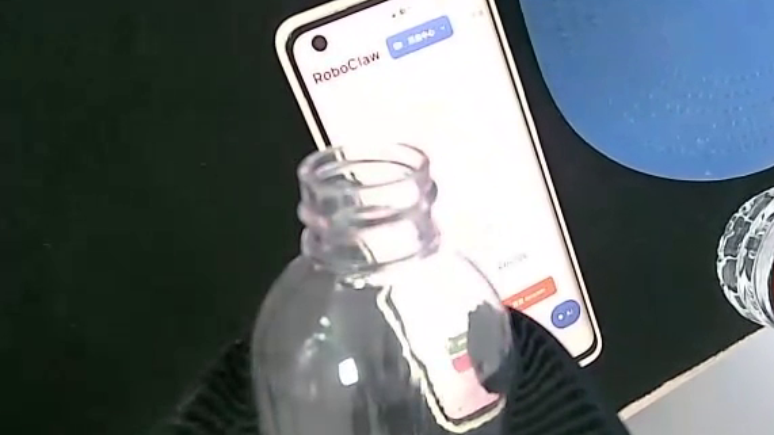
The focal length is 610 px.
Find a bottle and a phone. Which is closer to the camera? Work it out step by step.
Bottle: at (368, 317), depth ~ 10.8 cm
Phone: at (434, 103), depth ~ 21.3 cm
Compare the depths: 10.8 < 21.3
Closer to the camera: bottle
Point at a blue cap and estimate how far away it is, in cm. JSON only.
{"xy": [678, 34], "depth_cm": 21.9}
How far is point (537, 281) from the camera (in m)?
0.238
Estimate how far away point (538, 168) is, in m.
0.230
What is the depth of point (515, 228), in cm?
23.1
